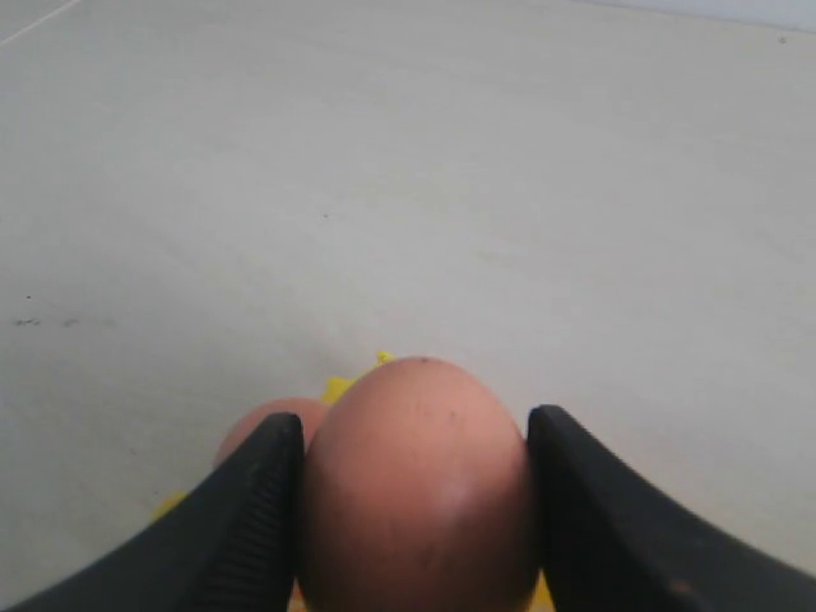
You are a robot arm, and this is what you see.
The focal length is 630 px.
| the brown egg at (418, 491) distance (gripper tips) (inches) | 1 |
